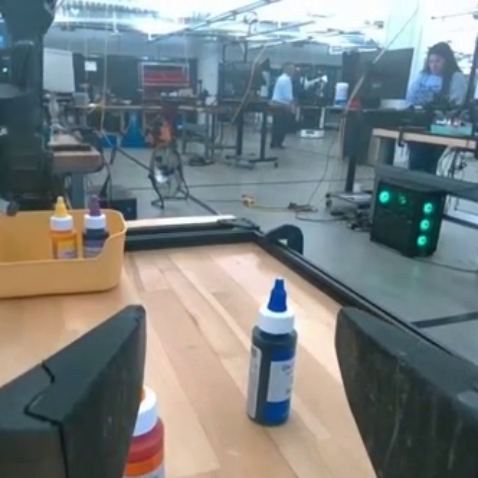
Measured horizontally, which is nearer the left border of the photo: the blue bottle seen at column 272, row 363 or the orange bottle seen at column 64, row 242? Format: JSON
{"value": "the orange bottle"}
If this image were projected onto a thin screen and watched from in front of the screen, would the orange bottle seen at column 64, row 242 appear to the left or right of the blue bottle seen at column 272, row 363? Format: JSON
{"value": "left"}
